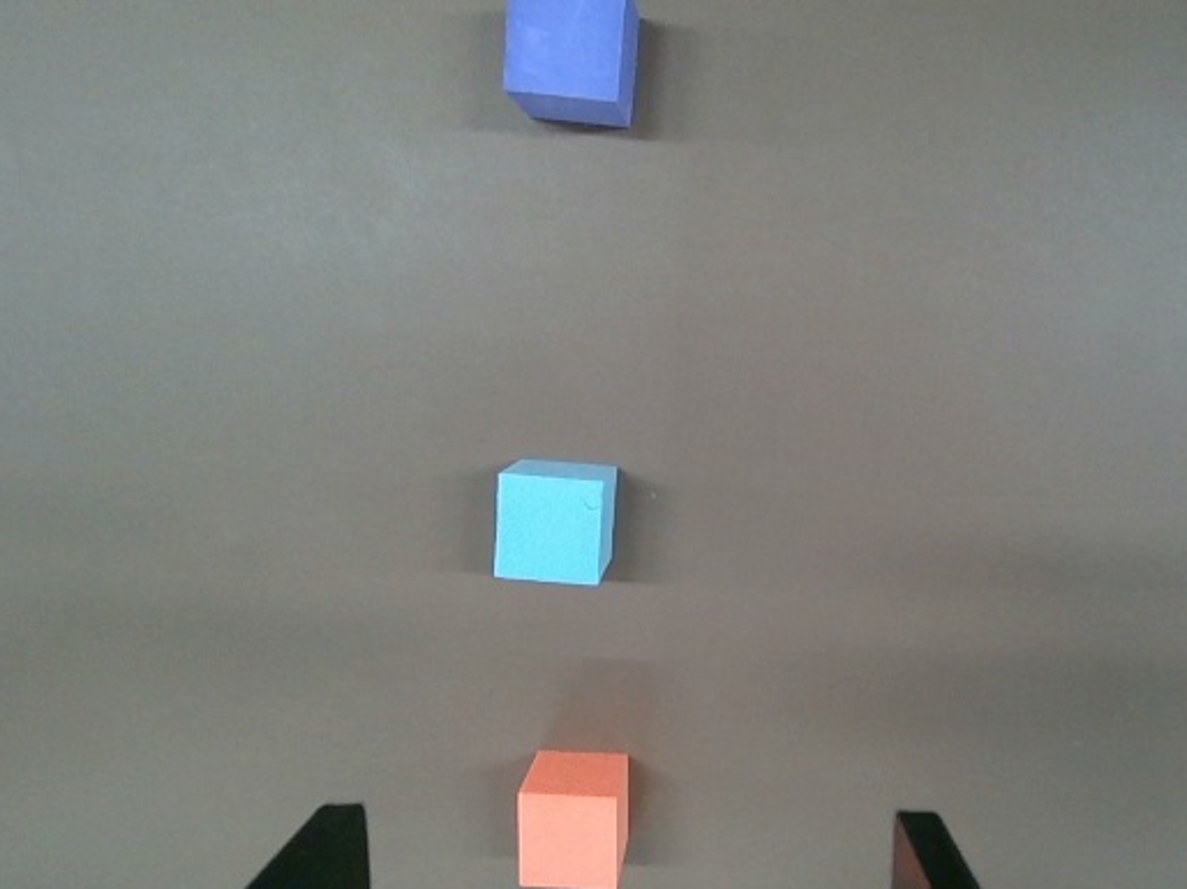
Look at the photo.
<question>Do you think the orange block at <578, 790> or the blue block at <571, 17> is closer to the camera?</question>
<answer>blue block</answer>
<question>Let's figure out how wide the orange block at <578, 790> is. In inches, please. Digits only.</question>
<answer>2.6</answer>
